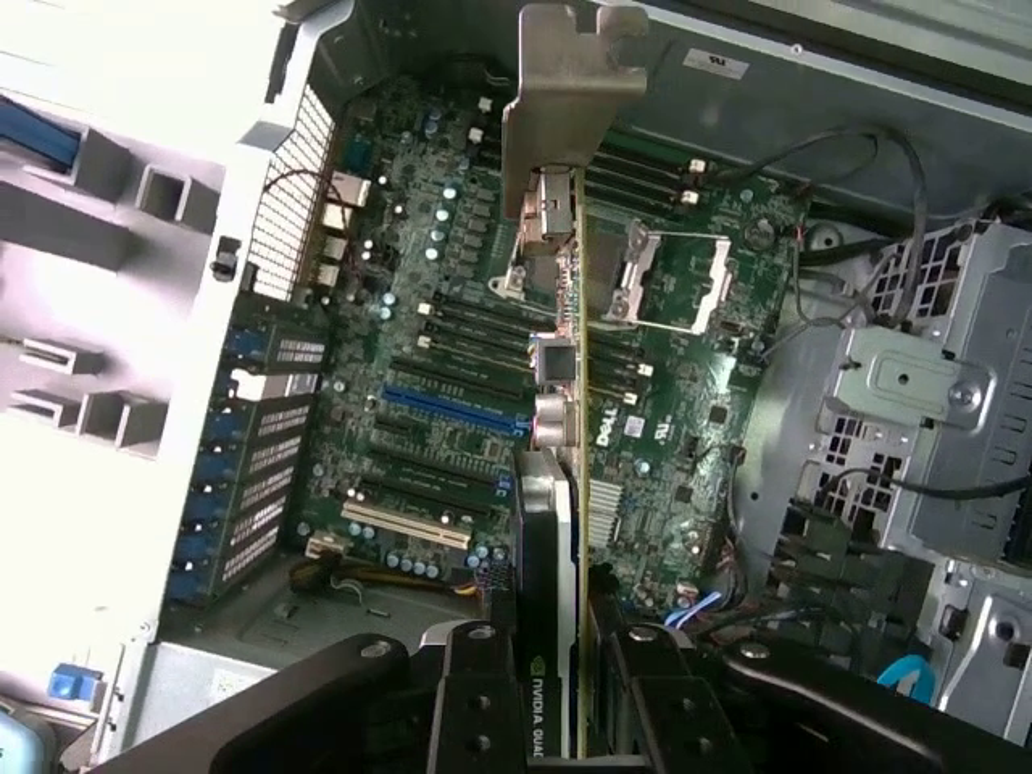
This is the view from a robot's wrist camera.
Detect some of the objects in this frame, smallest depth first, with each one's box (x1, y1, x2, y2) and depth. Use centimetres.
1. blue plastic object: [48, 663, 103, 701]; 28.7 cm
2. blue plastic object: [877, 655, 937, 705]; 29.5 cm
3. blue plastic object: [174, 532, 218, 561]; 30.6 cm
4. blue plastic object: [184, 492, 229, 522]; 30.6 cm
5. blue plastic object: [194, 450, 242, 482]; 30.6 cm
6. blue plastic object: [224, 329, 269, 361]; 30.8 cm
7. blue plastic object: [203, 410, 248, 442]; 31.0 cm
8. blue plastic object: [166, 571, 205, 601]; 31.1 cm
9. blue plastic object: [0, 97, 81, 173]; 35.1 cm
10. blue plastic object: [343, 137, 374, 177]; 41.1 cm
11. blue plastic object: [381, 385, 529, 437]; 42.4 cm
12. green motherboard: [287, 77, 806, 614]; 42.4 cm

